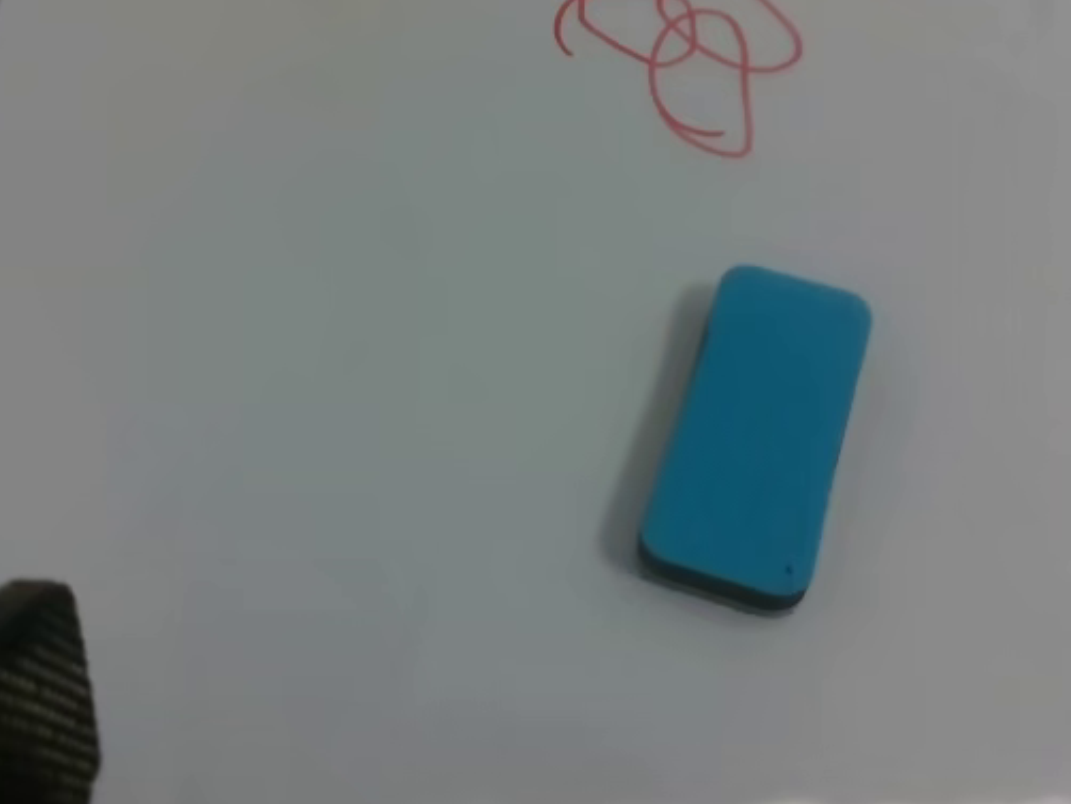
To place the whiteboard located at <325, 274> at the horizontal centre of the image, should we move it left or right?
right

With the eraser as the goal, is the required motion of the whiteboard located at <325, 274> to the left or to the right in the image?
right

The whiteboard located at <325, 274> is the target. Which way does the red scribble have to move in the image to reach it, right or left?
left

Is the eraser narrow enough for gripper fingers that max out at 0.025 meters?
no

